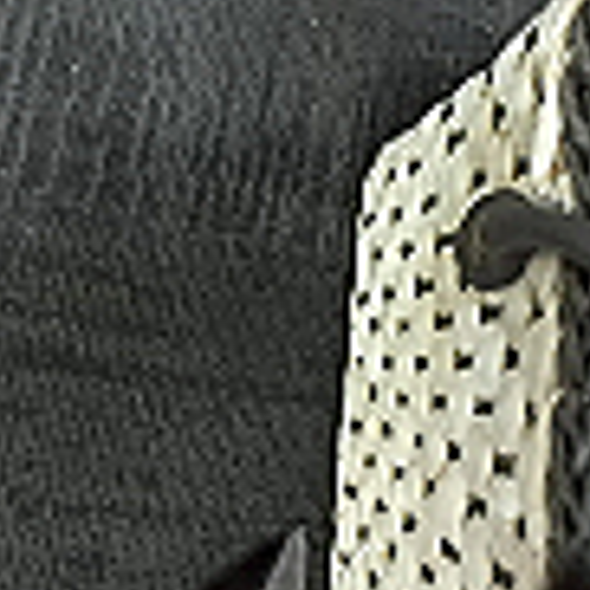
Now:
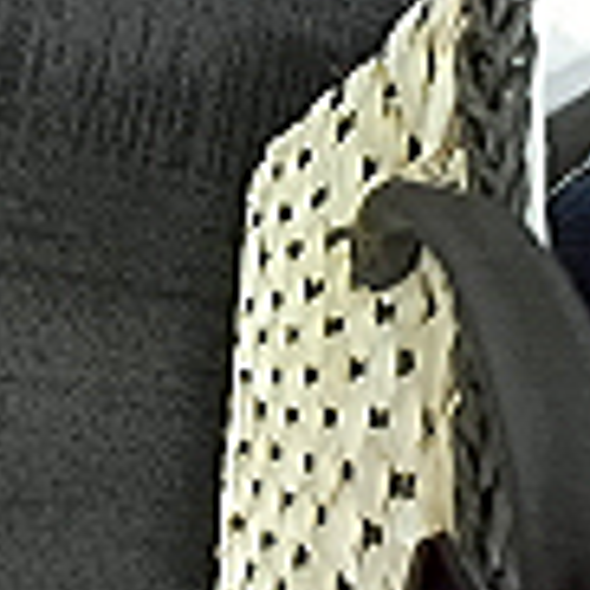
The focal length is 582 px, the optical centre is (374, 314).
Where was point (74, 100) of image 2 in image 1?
[190, 168]
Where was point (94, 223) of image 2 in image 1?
[211, 312]
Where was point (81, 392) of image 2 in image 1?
[195, 521]
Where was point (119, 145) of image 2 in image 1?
[240, 218]
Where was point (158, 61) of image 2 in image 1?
[282, 117]
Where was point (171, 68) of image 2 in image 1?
[296, 124]
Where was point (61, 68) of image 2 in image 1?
[175, 131]
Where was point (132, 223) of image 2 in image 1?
[255, 310]
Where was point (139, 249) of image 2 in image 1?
[262, 341]
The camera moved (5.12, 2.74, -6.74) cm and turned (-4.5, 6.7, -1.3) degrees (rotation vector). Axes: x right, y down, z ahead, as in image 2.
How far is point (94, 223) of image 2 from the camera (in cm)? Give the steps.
Match in image 1: (211, 312)
Lens distortion: small
Without the rotation = (211, 312) rotated by (4.5, -6.7, 1.3) degrees = (135, 260)
Disparity in x = 135 − 94 = 41 px
Pixels from centre = 135 − 374 = -239 px
Depth = (focal length × move right − pixels from centre × move ahead) / disparity = (582 × 5.12 − (-239) × (-6.74)) / 41 = (2979.84 − 1610.86) / 41 = 1368.98 / 41 = 33.4 cm
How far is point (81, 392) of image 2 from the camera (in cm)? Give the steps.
Match in image 1: (195, 521)
Lens distortion: small
Without the rotation = (195, 521) rotated by (4.5, -6.7, 1.3) degrees = (119, 474)
Disparity in y = 474 − 392 = 82 px
Pixels from centre = 474 − 314 = 160 px
Depth = (focal length × move down − pixels from centre × move ahead) / disparity = (582 × 2.74 − 160 × (-6.74)) / 82 = (1594.68 − (-1078.4)) / 82 = 2673.08 / 82 = 32.6 cm
